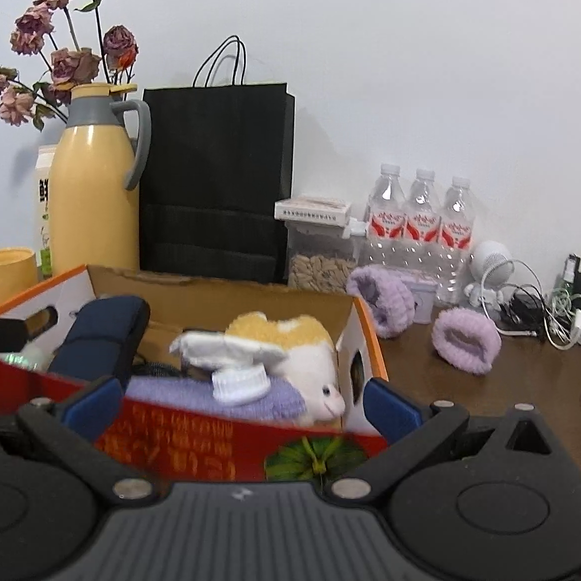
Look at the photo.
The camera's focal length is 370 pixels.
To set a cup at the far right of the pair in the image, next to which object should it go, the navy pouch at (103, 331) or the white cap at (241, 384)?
the white cap
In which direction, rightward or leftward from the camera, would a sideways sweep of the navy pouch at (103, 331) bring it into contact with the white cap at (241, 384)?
rightward
